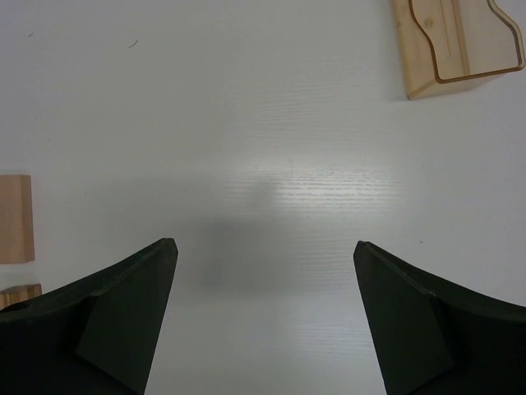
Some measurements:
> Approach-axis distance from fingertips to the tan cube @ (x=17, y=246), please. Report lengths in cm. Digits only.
9.7
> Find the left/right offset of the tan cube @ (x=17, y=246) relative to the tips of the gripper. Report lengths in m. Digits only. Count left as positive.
0.248
